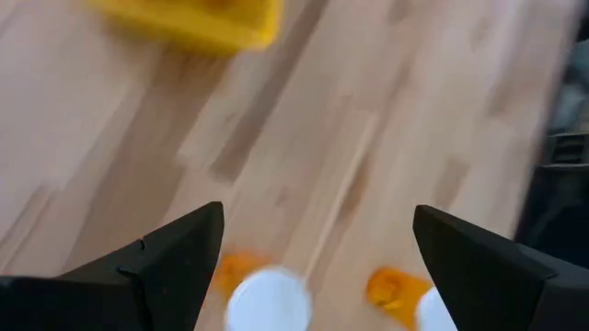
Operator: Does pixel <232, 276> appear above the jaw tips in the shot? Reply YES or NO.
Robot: NO
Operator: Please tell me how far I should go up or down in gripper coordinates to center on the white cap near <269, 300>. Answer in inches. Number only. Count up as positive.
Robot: -2.6
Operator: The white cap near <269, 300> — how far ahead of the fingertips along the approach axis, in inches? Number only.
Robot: 1.2
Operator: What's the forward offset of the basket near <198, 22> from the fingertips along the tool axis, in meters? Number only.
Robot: 0.074
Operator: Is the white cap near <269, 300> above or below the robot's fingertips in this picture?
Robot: below
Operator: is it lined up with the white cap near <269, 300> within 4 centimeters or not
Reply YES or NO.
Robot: NO
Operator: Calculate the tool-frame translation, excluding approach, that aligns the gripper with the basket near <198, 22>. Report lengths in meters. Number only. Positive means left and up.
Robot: 0.062, 0.074
